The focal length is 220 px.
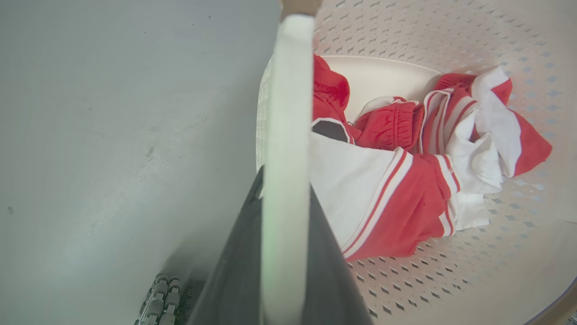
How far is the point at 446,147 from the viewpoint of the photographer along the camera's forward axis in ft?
0.717

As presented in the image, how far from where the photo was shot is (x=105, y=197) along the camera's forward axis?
0.210 meters

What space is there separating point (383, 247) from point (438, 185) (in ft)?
0.263

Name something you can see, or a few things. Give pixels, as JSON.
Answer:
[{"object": "white side handle", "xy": [289, 104]}]

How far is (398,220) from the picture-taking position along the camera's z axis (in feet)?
0.656

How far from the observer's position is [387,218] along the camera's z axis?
0.648ft

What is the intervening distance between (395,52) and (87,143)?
0.329 meters

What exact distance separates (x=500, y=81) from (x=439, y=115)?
0.065 meters

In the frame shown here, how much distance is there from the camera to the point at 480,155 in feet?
0.691

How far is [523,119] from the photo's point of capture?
0.204 metres

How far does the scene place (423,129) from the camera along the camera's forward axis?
0.783 ft

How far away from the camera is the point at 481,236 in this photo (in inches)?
9.80

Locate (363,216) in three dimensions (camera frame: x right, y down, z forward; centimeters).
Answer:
(6.5, 5.2, 19.0)

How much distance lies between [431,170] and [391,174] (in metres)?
0.045

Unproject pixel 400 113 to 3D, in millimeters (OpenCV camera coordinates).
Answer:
(118, -44, 230)
